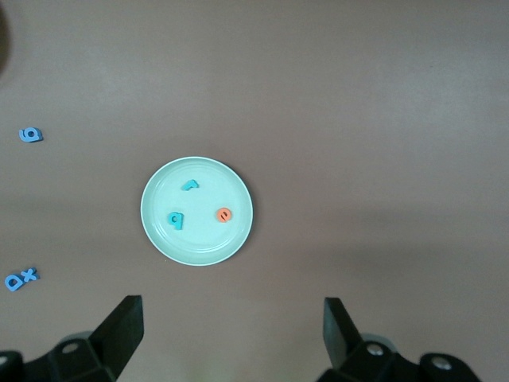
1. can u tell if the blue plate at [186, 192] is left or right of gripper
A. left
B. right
A
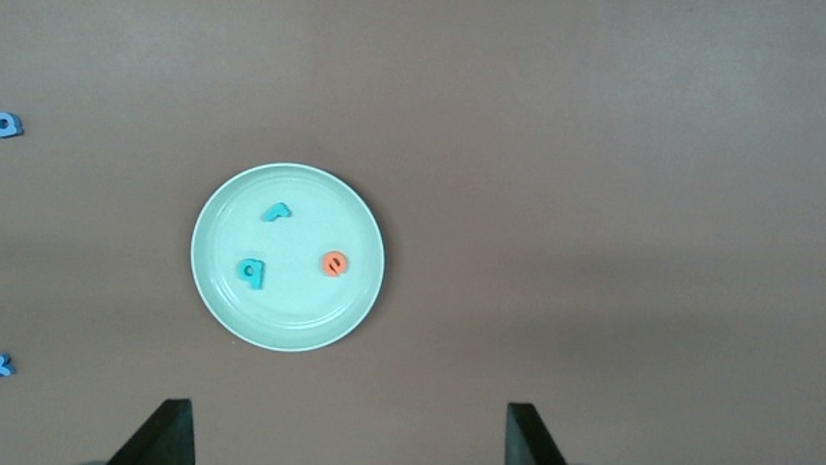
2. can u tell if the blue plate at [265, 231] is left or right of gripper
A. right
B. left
B
